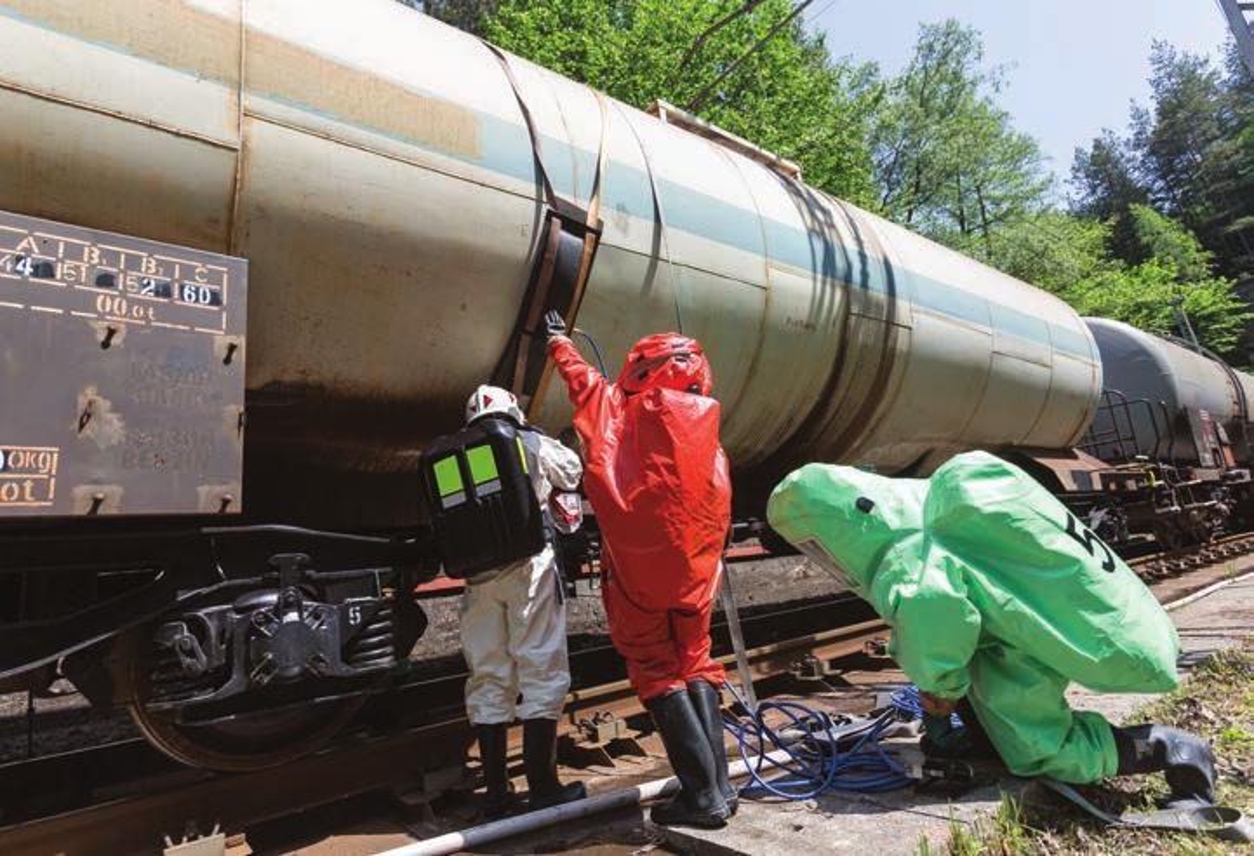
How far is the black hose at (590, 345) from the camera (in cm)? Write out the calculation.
Opposite edges: (573, 328), (608, 376)
True size ≈ 26.1 cm
Apparent size = √((608 − 573)² + (376 − 328)²) = 59 px
Focal length ≈ 790 px
Depth = focal length × true size ÷ apparent size = 790 × 26.1 ÷ 59 = 349.5 cm
